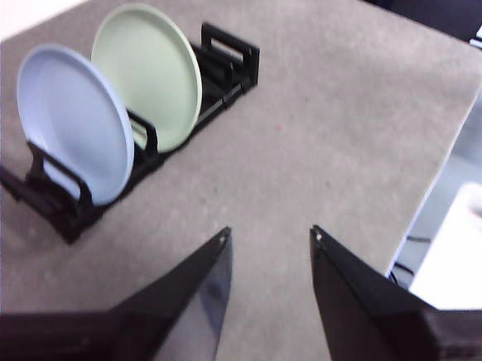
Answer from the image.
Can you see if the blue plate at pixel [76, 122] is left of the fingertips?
yes
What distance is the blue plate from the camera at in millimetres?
477
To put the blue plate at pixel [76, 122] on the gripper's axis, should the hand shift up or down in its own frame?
down
